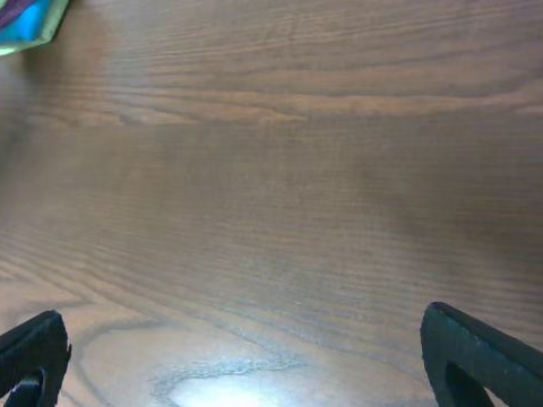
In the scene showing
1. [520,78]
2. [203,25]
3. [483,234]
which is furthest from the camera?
[203,25]

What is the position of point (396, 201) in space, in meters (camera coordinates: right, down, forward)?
(0.083, -0.001, 0.255)

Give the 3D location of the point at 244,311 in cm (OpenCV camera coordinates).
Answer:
(-2.0, 7.8, 26.3)

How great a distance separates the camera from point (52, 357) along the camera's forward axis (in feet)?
0.28

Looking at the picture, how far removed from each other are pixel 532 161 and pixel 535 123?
0.03 meters

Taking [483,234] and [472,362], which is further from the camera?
[483,234]

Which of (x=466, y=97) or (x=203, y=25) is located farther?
(x=203, y=25)

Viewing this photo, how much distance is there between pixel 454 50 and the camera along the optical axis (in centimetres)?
27.8

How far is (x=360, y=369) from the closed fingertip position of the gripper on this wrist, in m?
0.16

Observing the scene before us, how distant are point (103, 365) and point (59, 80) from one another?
0.36 m

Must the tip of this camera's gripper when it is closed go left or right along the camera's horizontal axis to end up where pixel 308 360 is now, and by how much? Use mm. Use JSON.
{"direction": "right", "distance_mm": 33}

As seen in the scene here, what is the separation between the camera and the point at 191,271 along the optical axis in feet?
0.95

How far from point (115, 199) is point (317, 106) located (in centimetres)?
20.5

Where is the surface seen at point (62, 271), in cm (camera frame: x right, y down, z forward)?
(-20.1, 6.6, 33.4)

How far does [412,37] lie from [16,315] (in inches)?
17.08

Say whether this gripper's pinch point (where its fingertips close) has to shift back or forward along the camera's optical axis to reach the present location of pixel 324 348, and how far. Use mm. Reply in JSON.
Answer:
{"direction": "forward", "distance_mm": 144}

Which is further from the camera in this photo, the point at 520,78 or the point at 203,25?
the point at 203,25

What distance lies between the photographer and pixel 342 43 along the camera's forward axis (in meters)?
0.32

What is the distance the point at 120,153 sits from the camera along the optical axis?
363mm

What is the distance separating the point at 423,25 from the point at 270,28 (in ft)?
0.44

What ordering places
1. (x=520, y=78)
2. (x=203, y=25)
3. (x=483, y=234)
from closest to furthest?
(x=483, y=234), (x=520, y=78), (x=203, y=25)

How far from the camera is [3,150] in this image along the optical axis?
1.443ft

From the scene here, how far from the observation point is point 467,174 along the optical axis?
24.6 cm

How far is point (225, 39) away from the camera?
1.203 feet

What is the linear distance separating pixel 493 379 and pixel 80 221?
36.0cm

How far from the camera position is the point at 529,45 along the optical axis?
26.2 cm

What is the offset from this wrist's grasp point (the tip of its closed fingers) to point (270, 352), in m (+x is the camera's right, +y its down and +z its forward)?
(0.009, 0.066, 0.153)
